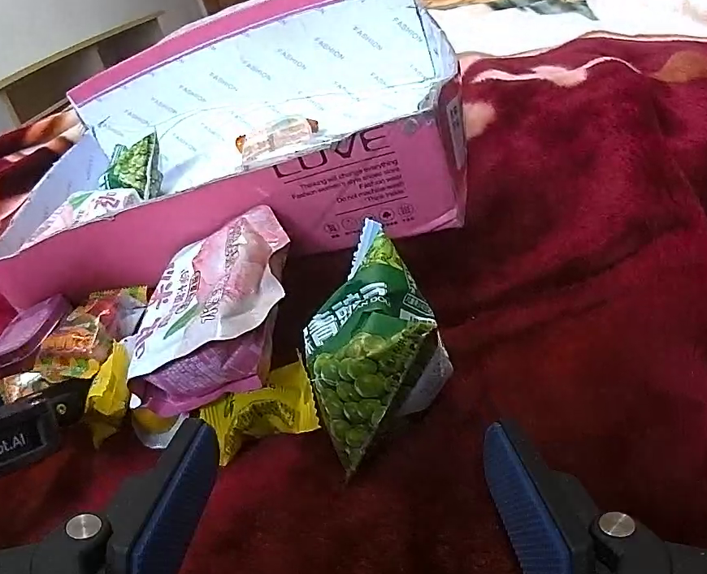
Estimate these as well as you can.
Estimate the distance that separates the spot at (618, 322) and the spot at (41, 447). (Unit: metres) Around 0.188 m
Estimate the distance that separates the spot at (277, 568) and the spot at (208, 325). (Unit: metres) Around 0.074 m
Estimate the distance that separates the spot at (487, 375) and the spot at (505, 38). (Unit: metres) Around 0.396 m
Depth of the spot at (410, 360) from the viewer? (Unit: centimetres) Around 12.5 cm
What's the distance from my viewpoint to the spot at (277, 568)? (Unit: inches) Around 4.7 in
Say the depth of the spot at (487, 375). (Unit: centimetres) Around 13.9 cm
